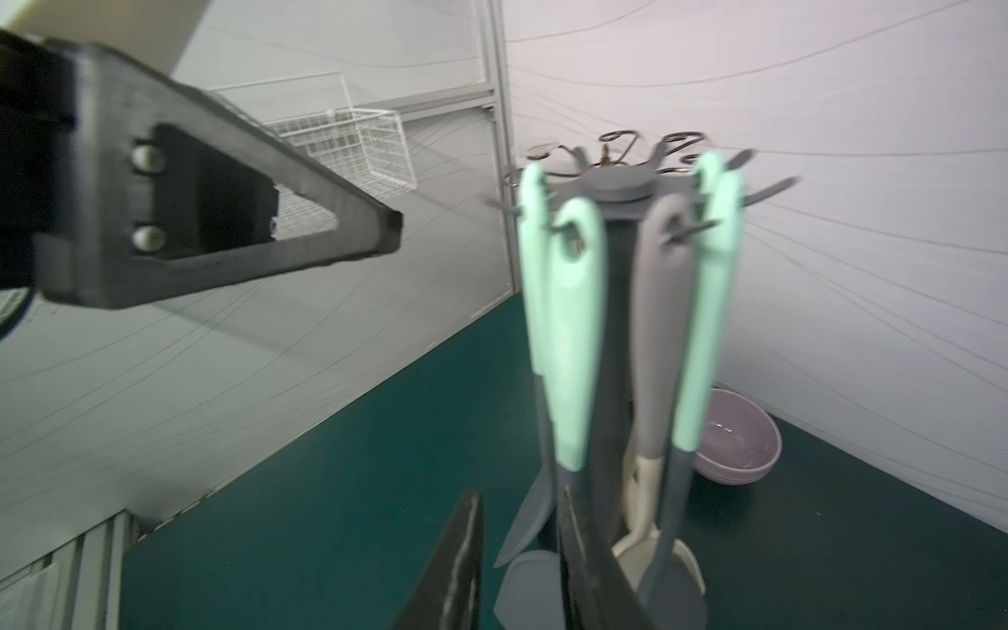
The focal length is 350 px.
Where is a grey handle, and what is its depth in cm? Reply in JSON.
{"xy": [663, 259], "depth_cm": 10.1}
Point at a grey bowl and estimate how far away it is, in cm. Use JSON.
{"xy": [740, 447], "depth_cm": 47.0}
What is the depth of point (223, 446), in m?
0.54
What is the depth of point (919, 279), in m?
0.37
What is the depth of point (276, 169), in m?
0.11
